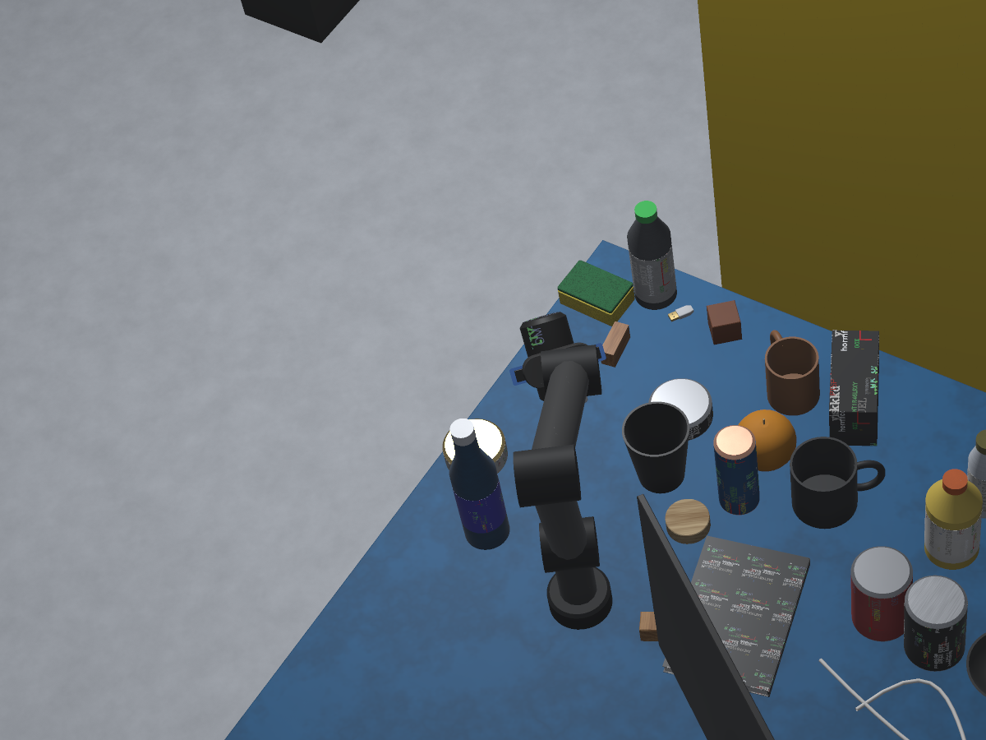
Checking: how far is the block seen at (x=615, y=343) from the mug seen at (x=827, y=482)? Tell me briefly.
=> I'd say 0.36 metres.
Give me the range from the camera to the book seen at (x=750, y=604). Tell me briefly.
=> It's 2.80 metres away.
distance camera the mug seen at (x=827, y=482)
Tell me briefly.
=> Roughly 2.91 metres.
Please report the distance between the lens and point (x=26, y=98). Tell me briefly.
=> 4.53 metres or so.
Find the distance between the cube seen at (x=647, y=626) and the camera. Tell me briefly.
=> Around 2.79 metres.
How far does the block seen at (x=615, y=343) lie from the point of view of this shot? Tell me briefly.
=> I'd estimate 3.06 metres.
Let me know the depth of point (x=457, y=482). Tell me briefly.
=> It's roughly 2.81 metres from the lens.
